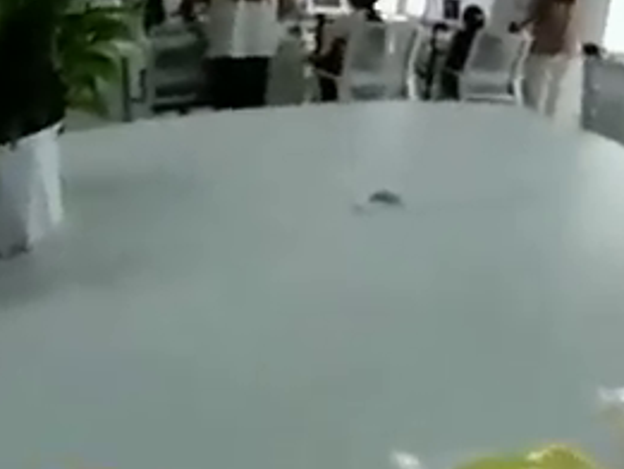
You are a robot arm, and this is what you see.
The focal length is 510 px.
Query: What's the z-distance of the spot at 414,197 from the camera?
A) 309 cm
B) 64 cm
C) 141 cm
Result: B
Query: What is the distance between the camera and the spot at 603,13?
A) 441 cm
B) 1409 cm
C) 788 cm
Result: A
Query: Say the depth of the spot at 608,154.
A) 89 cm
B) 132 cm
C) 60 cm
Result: A
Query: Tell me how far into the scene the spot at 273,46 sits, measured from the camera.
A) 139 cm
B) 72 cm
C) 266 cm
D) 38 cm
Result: C
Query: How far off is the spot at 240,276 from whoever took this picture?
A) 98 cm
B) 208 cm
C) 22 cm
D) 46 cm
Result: D
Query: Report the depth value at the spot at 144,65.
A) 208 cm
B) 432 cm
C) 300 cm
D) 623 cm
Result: C
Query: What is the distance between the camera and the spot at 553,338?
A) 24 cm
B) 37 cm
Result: B
